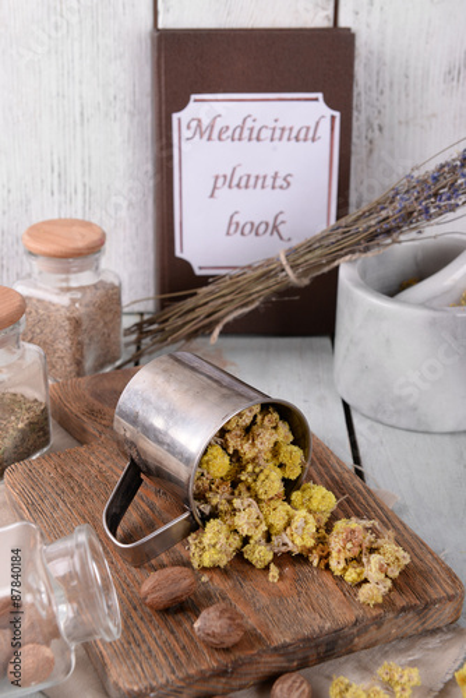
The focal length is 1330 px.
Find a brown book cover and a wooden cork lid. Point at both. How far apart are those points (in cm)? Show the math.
Brown book cover: at (249, 76), depth ≈ 82.1 cm
Wooden cork lid: at (63, 238), depth ≈ 78.7 cm
Difference across the image ≈ 15.0 cm
Depth difference = 82.1 - 78.7 = 3.4 cm
Straight-line distance = sqrt(difference across the image^2 + depth difference^2) = sqrt(15.0^2 + 3.4^2) = 15.4 cm
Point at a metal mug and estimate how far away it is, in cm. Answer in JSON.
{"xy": [179, 439], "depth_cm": 66.3}
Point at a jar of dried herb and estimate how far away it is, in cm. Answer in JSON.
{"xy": [71, 298], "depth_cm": 79.7}
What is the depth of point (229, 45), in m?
0.81
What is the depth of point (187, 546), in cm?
67.4
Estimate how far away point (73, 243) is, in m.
0.78
